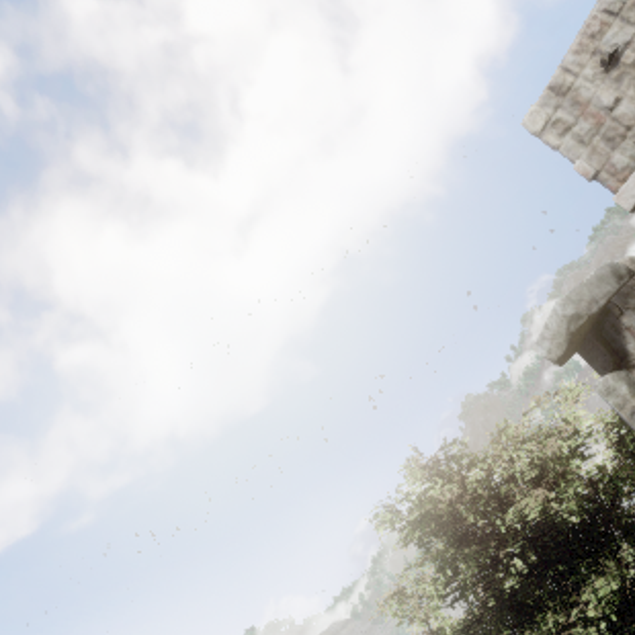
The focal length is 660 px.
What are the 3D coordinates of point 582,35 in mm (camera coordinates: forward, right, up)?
(10658, 4217, 4619)

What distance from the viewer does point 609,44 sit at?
10.4 meters

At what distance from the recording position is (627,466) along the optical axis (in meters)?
13.0

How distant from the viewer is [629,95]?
10.3m

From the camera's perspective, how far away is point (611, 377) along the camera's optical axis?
4.98 metres

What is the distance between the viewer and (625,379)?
4994mm

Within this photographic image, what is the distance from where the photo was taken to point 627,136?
34.4ft

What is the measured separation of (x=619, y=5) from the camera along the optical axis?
399 inches

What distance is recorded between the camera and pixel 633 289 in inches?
217

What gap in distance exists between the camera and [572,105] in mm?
11038

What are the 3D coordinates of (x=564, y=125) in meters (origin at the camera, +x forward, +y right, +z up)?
(11.23, 4.09, 3.31)
